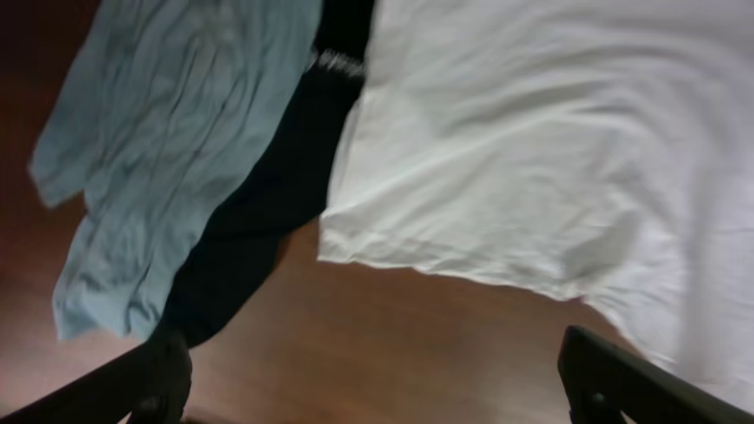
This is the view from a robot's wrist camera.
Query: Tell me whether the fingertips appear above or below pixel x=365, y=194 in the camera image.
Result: Below.
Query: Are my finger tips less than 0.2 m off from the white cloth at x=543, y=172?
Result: No.
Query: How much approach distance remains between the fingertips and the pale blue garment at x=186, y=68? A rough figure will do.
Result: ~0.32 m.
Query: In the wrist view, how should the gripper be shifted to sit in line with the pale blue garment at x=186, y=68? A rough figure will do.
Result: 0.19 m left; 0.04 m up.
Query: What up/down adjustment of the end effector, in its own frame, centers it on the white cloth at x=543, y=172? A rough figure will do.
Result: 0.06 m down.
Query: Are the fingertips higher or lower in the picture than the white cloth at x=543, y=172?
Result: Lower.
